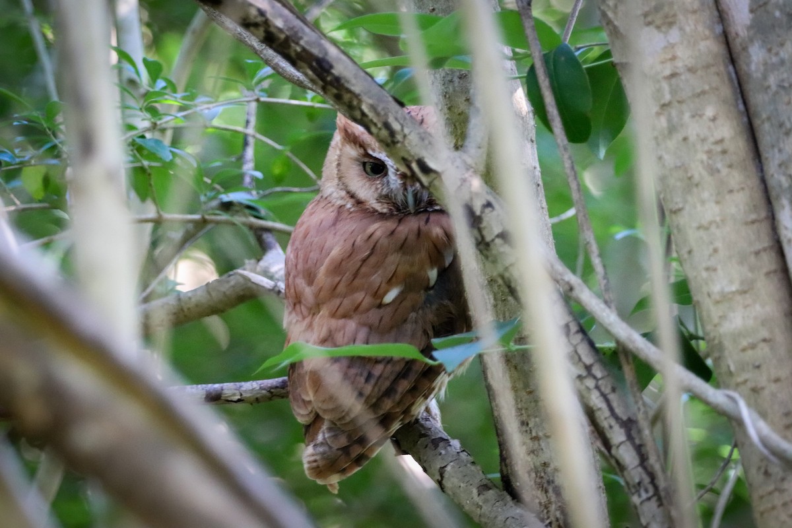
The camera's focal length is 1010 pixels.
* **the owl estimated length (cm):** 20
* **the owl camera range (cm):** 51
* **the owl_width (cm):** 9
